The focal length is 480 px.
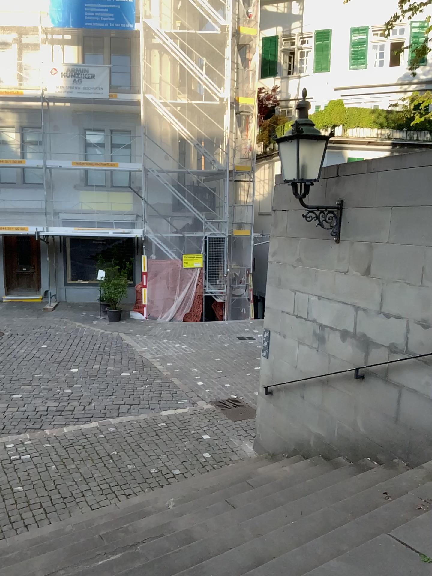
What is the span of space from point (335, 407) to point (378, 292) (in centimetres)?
125

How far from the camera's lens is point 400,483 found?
3.26m

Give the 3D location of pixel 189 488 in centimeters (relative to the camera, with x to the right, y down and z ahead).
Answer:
(-25, 194, 453)

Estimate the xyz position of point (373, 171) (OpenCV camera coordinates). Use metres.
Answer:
(1.37, -0.95, 4.15)

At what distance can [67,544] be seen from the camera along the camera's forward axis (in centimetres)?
357

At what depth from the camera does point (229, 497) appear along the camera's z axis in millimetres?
3840

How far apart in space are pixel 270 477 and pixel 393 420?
116 centimetres

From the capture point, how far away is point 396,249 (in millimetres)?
3930

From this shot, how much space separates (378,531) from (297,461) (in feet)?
7.64

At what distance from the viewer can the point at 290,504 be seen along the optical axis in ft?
10.7

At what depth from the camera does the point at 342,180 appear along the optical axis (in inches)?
180

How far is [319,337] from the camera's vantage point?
16.3 ft

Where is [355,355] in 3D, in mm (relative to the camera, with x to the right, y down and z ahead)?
(1283, 675, 4402)

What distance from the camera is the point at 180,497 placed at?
425 centimetres

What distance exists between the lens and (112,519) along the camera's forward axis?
13.1ft
